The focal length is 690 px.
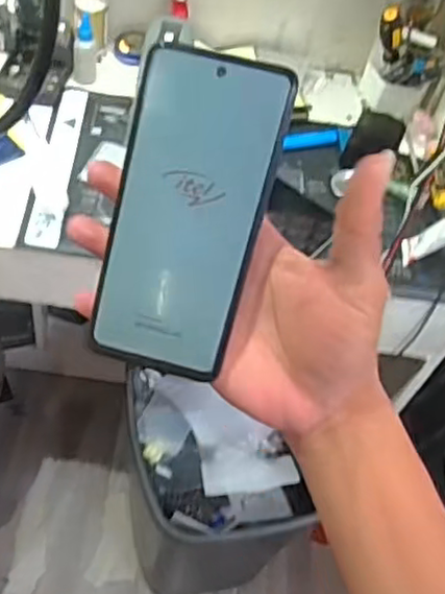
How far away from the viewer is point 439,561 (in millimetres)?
369

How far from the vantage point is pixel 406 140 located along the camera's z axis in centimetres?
114.2

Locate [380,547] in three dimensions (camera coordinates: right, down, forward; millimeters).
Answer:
(82, 133, 370)

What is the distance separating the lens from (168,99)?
0.345 m

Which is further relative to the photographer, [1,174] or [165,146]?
[1,174]

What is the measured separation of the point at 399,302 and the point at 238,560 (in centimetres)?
75.8

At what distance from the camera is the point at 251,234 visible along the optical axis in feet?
1.168

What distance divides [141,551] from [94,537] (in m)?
0.107

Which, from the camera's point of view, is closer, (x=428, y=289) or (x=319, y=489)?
(x=319, y=489)

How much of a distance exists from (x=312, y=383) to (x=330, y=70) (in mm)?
976

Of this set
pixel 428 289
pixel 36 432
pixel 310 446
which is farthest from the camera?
pixel 36 432

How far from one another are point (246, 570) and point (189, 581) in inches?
4.96

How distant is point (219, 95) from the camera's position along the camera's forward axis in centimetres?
34.5

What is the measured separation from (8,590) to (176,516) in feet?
1.827

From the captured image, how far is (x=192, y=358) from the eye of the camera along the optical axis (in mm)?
368

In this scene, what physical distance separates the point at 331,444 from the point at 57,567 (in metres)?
1.207

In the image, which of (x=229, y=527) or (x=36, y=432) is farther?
(x=36, y=432)

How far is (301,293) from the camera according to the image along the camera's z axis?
36.7 centimetres

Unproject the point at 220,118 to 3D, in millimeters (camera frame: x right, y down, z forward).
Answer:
(-3, -86, 346)

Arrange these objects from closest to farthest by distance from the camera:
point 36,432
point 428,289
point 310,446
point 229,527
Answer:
point 310,446 → point 428,289 → point 229,527 → point 36,432

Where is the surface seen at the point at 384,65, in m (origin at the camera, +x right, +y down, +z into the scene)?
(0.242, -0.352, 1.133)

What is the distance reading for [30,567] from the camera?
139.1 centimetres

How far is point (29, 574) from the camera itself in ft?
4.525
